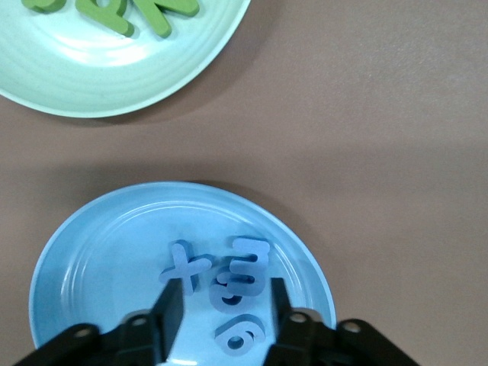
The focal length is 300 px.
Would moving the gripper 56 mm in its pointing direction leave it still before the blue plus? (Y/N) N.
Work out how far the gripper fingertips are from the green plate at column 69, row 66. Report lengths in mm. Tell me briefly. The green plate lies roughly 166 mm from the fingertips.
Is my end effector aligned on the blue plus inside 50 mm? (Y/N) Y.
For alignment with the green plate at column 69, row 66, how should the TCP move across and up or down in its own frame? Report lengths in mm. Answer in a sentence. Move the gripper 98 mm to the left and 130 mm up.
